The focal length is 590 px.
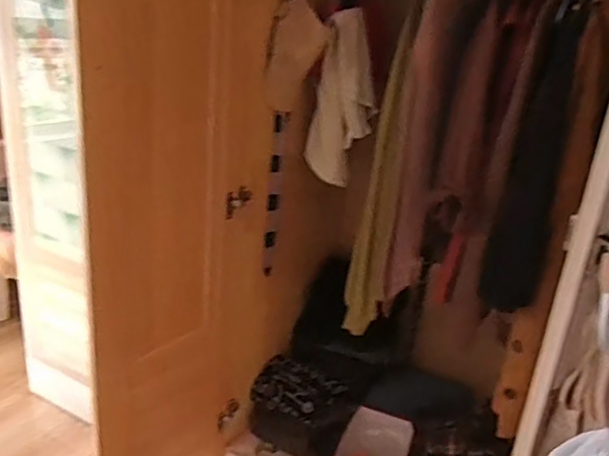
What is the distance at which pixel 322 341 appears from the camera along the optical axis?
1674 mm

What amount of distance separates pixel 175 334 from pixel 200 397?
0.740 ft

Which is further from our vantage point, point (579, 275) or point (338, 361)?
point (338, 361)

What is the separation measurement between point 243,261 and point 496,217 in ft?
2.049

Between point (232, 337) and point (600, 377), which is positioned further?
point (232, 337)

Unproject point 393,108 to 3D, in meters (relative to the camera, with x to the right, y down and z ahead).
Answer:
(0.181, -0.243, 1.195)

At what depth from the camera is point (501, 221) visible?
1082 millimetres

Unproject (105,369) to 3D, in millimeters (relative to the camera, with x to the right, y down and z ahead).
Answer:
(-377, 269, 1123)

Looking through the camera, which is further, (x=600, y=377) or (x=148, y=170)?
(x=148, y=170)

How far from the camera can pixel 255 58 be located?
125.7 centimetres

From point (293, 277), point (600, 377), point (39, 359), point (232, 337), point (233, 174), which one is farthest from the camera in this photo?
point (39, 359)

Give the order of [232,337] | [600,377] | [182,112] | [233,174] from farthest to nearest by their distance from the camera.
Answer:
[232,337]
[233,174]
[182,112]
[600,377]

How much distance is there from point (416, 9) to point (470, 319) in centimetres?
61.3

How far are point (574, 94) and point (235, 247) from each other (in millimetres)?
778

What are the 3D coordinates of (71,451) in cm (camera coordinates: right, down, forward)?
(-70.8, 67.9, 179.5)

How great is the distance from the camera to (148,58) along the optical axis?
1.036m

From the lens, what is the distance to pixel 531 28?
40.17 inches

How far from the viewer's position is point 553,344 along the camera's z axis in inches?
25.50

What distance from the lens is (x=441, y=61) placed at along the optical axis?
1.093 metres

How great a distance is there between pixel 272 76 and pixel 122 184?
1.449 feet

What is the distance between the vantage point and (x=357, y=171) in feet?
5.332

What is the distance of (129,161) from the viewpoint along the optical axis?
3.474 feet

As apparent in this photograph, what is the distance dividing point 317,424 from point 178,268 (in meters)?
0.593
